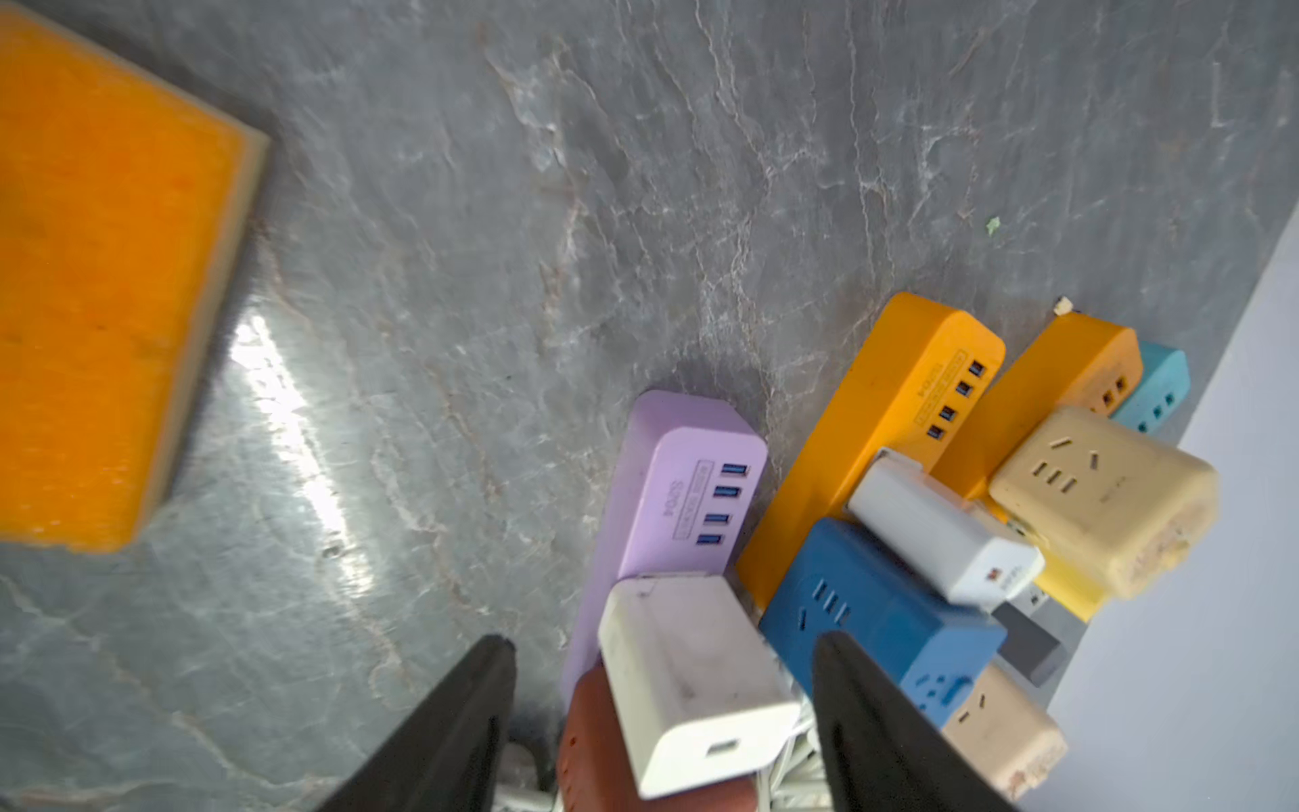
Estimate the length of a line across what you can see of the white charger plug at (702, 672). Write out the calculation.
Physical size: about 5.9 cm
Edge pixels: (613, 697), (774, 654)
Size in the image = sqrt((774 - 613)^2 + (697 - 654)^2) = 167 px
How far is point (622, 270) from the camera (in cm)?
16.4
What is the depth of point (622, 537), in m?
0.18
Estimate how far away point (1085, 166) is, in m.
0.22
